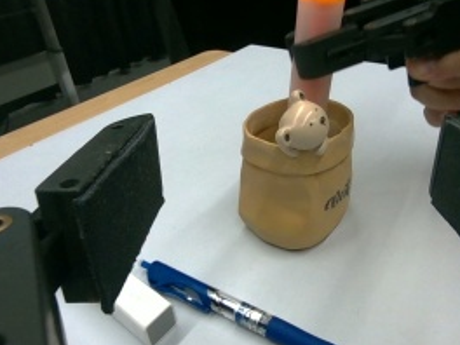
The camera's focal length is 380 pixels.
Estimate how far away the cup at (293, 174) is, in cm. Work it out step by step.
Physical size ≈ 7.3 cm
Edge pixels: (242, 172), (351, 178)
Size in pixels = √((351 − 242)² + (178 − 172)²) = 109 px
Distance = focal length × physical size ÷ size in pixels = 380 × 7.3 ÷ 109 = 25.4 cm
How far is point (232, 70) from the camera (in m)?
0.567
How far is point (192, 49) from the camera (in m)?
1.533
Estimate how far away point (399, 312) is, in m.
0.212
